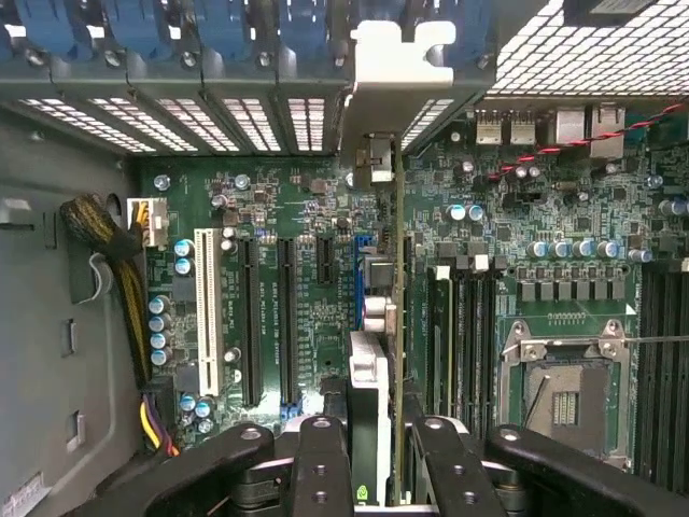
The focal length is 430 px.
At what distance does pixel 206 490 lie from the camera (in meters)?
0.086

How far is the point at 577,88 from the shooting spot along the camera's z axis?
0.606 ft

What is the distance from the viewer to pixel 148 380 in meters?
0.222

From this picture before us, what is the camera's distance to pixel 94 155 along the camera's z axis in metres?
0.184

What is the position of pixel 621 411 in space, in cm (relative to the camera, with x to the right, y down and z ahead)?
(16.1, 8.6, 24.2)

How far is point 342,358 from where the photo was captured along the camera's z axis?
23.1cm

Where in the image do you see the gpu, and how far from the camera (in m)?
(397, 324), 0.130 m

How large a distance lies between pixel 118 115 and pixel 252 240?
0.288ft

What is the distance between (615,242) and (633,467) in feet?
0.442

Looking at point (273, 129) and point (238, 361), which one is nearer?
point (273, 129)

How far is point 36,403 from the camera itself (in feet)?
0.482

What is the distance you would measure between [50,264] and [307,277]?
4.52 inches

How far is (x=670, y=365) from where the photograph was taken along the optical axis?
241mm

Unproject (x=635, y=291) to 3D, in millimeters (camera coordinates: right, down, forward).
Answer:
(167, 16, 239)

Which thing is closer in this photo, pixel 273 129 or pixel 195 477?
pixel 195 477

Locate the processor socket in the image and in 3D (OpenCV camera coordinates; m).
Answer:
[562,392], at (0.125, 0.073, 0.239)

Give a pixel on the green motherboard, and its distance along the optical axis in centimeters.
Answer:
(291, 183), 22.4 centimeters

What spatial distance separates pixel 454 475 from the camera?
0.083 meters

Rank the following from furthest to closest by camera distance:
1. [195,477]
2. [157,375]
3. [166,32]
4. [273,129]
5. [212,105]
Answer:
[157,375] → [273,129] → [212,105] → [166,32] → [195,477]

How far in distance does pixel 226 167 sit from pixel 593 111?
0.184m
